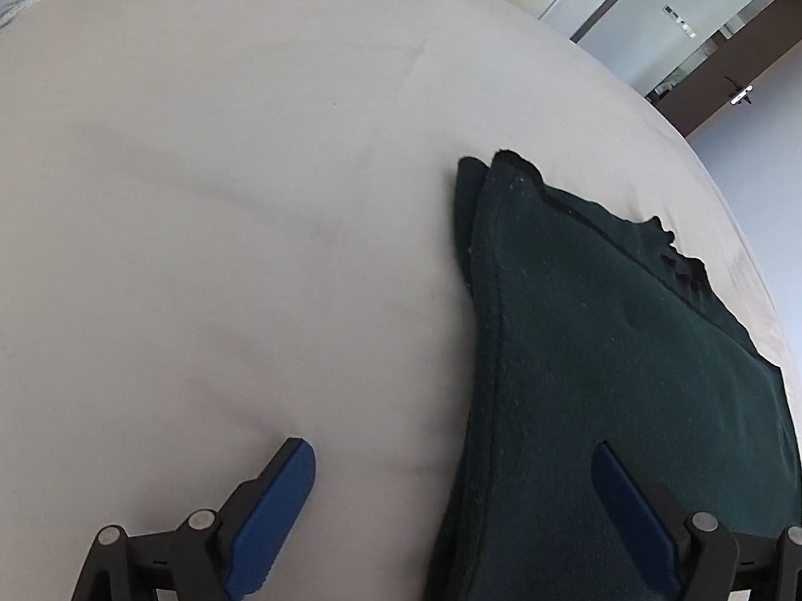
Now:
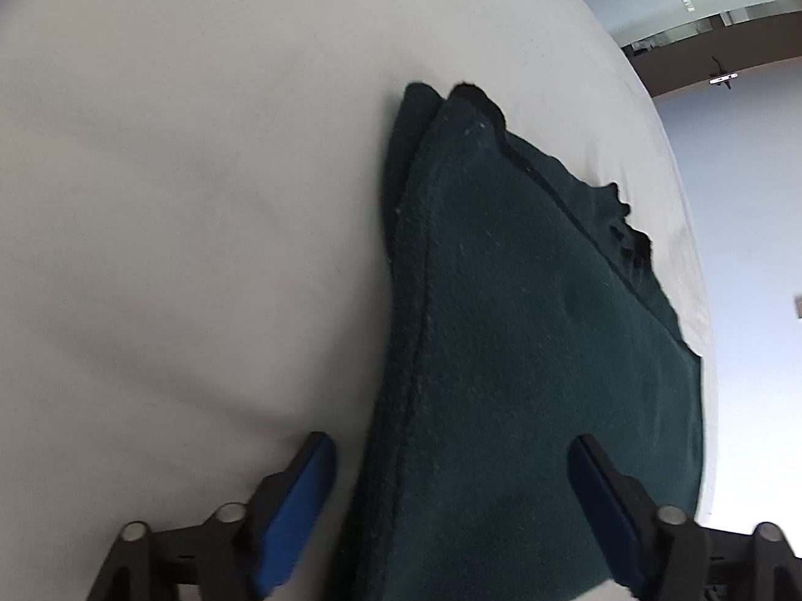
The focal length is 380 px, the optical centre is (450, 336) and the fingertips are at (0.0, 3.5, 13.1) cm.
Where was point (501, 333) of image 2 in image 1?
[571, 338]
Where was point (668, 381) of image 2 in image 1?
[746, 387]
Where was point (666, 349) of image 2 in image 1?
[739, 359]
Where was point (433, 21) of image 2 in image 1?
[465, 105]
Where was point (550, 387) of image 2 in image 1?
[623, 382]
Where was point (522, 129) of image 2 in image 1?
[560, 183]
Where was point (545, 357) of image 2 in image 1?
[612, 355]
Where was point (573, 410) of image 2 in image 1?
[648, 400]
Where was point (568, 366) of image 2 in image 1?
[637, 367]
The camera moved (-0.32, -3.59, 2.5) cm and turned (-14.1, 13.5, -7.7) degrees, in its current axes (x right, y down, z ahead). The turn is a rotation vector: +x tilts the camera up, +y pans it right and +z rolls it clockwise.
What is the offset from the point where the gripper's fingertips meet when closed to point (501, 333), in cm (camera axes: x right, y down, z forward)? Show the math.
In image 1: (571, 338)
Lens distortion: small
Without the rotation = (571, 338) rotated by (14.1, -13.5, 7.7) degrees = (484, 255)
Shift in y = 255 - 333 = -78 px
Pixels from centre = 255 - 336 = -81 px
Depth = (focal length × move down - pixels from centre × move ahead) / shift = (380 × (-3.59) - (-81) × 2.5) / (-78) = (-1364.2 - (-202.5)) / (-78) = -1161.7 / (-78) = 14.9 cm
Right of the camera = (x - centre x) × depth / focal length = (501 - 450) × 14.9 / 380 = 2.0 cm
Down from the camera = (y - centre y) × depth / focal length = (333 - 336) × 14.9 / 380 = -0.1 cm
Offset = (right, down, depth) - fingertips = (2.0, -0.1, 14.9) - (0.0, 3.5, 13.1) = (2.0, -3.6, 1.8) cm
If I closed now, would that point be between the fingertips? no
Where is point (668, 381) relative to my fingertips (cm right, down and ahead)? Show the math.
In image 1: (746, 387)
Lens distortion: too large to triangulate
Depth ≈ 29.8 cm
Right of the camera ≈ 19.5 cm
Down from the camera ≈ 4.1 cm
Offset = (right, down, depth) - fingertips = (19.5, 4.1, 29.8) - (0.0, 3.5, 13.1) = (19.5, 0.6, 16.7) cm
If I closed now, would that point be between the fingertips? no
